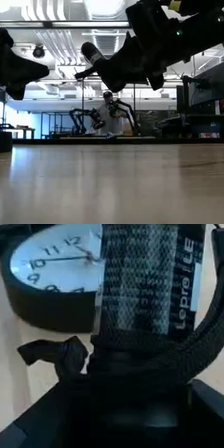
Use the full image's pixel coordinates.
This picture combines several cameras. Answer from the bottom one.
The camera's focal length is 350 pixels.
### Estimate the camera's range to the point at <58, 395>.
It's 9.1 cm away.

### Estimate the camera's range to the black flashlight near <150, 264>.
It's 8.6 cm away.

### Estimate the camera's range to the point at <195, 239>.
It's 8.9 cm away.

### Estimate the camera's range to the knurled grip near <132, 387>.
It's 8.2 cm away.

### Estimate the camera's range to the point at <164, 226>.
It's 8.6 cm away.

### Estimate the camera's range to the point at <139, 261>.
It's 8.7 cm away.

